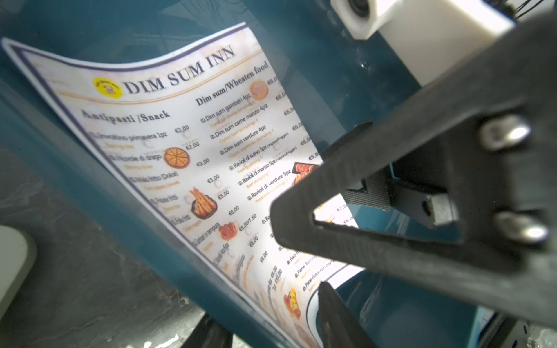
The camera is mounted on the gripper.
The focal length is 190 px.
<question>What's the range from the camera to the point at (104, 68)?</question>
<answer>The point at (104, 68) sits about 11.1 centimeters away.</answer>
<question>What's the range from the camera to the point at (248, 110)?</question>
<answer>The point at (248, 110) sits about 14.7 centimeters away.</answer>
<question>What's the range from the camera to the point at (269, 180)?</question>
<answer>The point at (269, 180) sits about 14.9 centimeters away.</answer>
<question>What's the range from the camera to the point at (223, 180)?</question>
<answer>The point at (223, 180) sits about 13.7 centimeters away.</answer>
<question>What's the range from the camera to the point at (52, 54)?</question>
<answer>The point at (52, 54) sits about 9.9 centimeters away.</answer>
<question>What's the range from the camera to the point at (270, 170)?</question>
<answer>The point at (270, 170) sits about 15.0 centimeters away.</answer>
